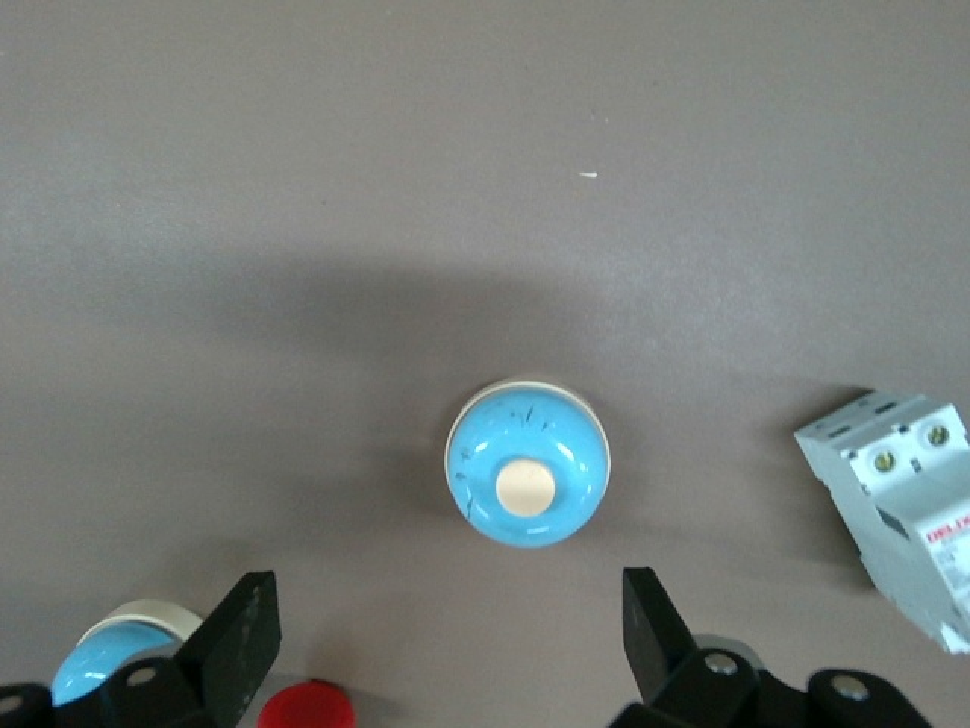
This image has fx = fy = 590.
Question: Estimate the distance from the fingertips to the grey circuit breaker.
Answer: 13.7 cm.

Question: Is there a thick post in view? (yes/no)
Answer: No.

